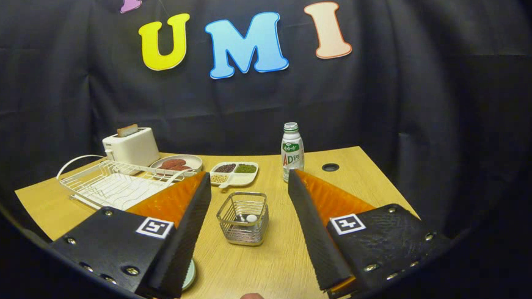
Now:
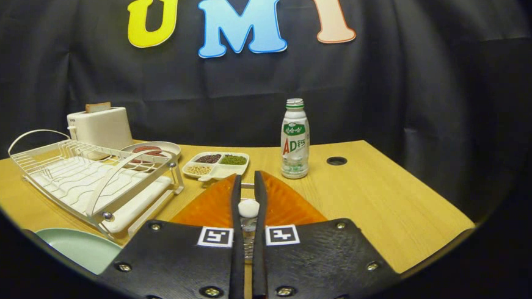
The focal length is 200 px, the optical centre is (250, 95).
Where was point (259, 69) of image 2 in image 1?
[265, 87]
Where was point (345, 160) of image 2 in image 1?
[338, 166]
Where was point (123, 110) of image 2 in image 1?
[149, 130]
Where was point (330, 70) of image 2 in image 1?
[328, 84]
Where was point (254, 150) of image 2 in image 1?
[263, 159]
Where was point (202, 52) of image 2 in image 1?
[213, 74]
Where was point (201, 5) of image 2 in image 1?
[207, 28]
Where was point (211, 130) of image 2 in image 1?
[226, 141]
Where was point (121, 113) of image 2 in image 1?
[148, 134]
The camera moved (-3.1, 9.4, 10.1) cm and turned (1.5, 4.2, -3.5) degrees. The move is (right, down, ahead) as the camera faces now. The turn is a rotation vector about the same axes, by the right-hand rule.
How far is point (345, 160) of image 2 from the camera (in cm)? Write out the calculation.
Same point in image 1: (338, 166)
Lens distortion: too large to triangulate
Estimated depth: about 46.6 cm
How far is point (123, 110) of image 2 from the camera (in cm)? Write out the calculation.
Same point in image 1: (149, 130)
Lens distortion: too large to triangulate
Estimated depth: about 59.5 cm
